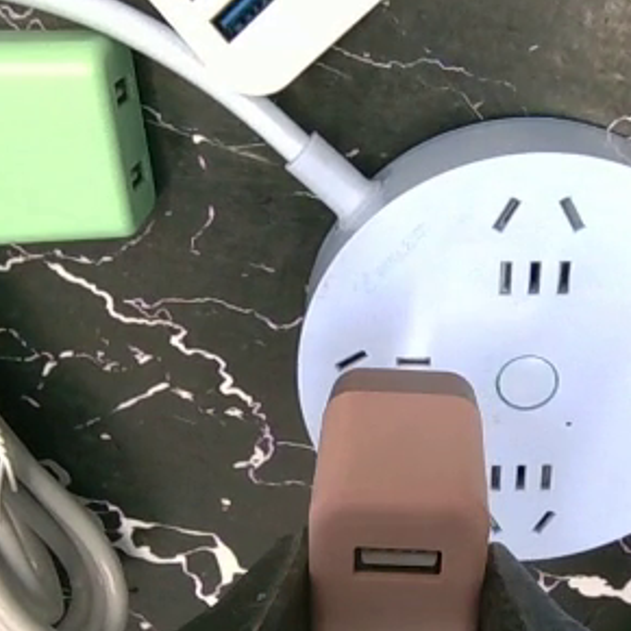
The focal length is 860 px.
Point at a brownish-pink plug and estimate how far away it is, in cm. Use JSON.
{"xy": [399, 534], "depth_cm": 12.0}
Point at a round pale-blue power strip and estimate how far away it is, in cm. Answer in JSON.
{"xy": [534, 362], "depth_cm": 19.7}
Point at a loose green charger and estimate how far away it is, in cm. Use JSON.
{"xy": [31, 135], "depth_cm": 17.2}
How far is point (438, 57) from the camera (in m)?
0.188
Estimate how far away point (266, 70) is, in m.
0.161
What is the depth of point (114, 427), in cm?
24.1
